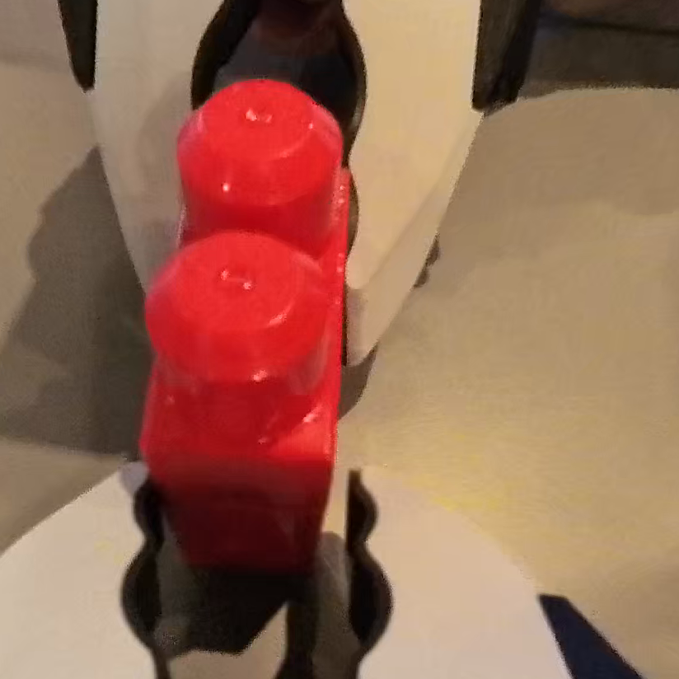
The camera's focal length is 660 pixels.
the surface at (35, 358) depth	6.9 inches.
camera range to the surface at (198, 23)	5.9 inches.
distance camera to the surface at (356, 483)	4.7 inches.
the surface at (108, 87) depth estimate	6.0 inches.
camera-to-surface at (407, 247) distance	6.1 inches.
point-to-point distance the surface at (407, 247)–the surface at (575, 68)	5.8 inches.
Distance (the surface at (198, 23), the surface at (108, 87))	0.9 inches.
